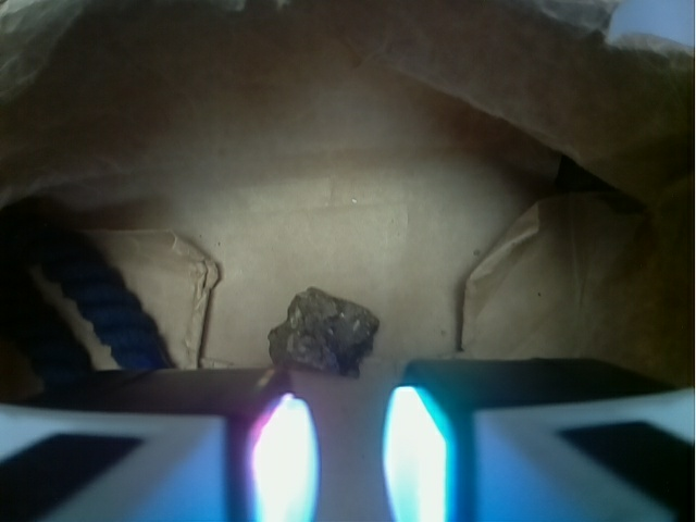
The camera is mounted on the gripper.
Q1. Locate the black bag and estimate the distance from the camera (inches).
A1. I can't find the black bag in this picture.

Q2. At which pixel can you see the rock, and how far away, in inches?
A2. <322, 332>, 5.5 inches

